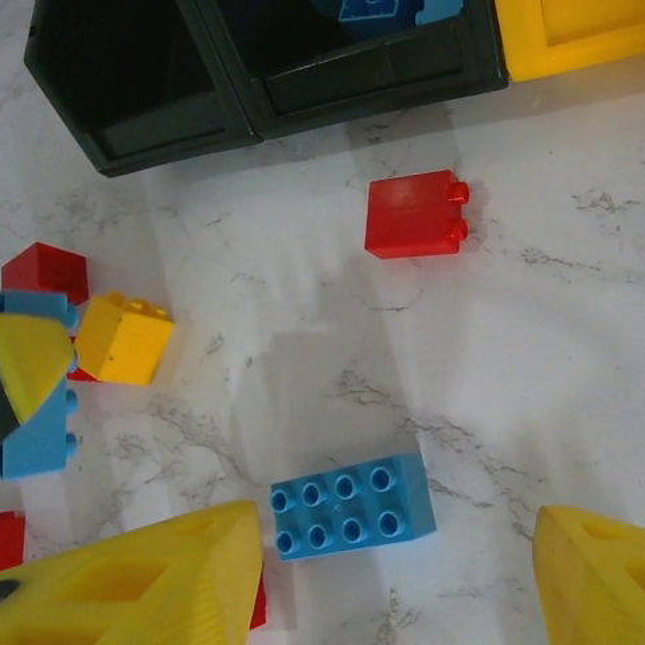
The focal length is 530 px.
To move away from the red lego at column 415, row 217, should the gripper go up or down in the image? down
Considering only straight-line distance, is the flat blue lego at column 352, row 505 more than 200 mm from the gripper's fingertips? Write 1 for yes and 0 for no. 0
